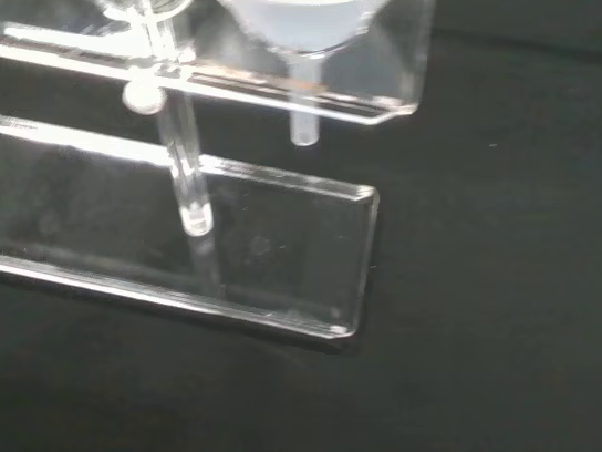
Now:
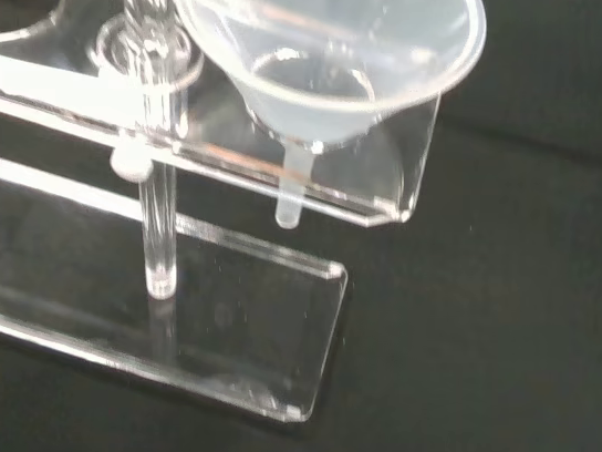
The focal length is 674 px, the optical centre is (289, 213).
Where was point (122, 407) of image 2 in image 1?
[175, 340]
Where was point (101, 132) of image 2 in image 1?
[107, 66]
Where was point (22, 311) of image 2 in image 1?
[71, 262]
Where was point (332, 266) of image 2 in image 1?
[361, 188]
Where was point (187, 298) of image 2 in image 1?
[224, 234]
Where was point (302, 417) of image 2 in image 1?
[348, 332]
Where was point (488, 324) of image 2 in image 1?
[525, 226]
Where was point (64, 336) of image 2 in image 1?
[113, 281]
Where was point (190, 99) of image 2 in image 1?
[192, 28]
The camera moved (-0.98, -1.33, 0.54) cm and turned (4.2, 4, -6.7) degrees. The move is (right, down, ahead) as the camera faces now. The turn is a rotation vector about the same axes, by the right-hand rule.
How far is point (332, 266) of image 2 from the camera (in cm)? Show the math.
Match in image 1: (361, 188)
Lens distortion: small
Without the rotation = (361, 188) rotated by (-4.2, -4, 6.7) degrees = (313, 243)
Disparity in y = 243 - 266 = -23 px
Pixels from centre = 243 - 213 = 30 px
Depth = (focal length * move down - pixels from centre * move ahead) / disparity = (674 * (-1.33) - 30 * 0.54) / (-23) = (-896.42 - 16.2) / (-23) = -912.62 / (-23) = 39.7 cm
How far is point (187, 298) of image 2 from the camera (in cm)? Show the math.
Match in image 1: (224, 234)
Lens distortion: small
Without the rotation = (224, 234) rotated by (-4.2, -4, 6.7) degrees = (171, 273)
Disparity in y = 273 - 298 = -25 px
Pixels from centre = 273 - 213 = 60 px
Depth = (focal length * move down - pixels from centre * move ahead) / disparity = (674 * (-1.33) - 60 * 0.54) / (-25) = (-896.42 - 32.4) / (-25) = -928.82 / (-25) = 37.2 cm
